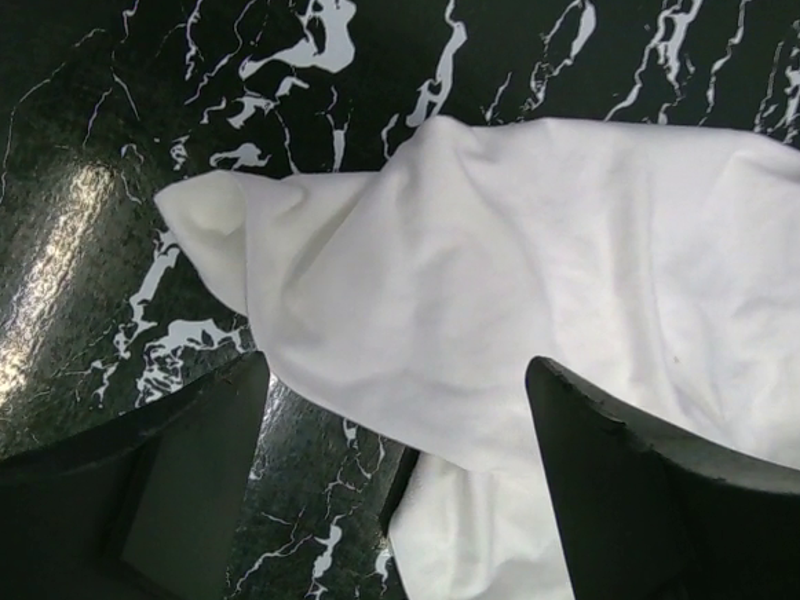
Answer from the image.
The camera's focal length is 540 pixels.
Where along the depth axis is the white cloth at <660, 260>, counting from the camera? Approximately 30.5cm
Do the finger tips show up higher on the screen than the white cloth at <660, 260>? No
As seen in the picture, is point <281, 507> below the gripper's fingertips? Yes
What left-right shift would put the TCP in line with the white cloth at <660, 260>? 14.7cm to the right
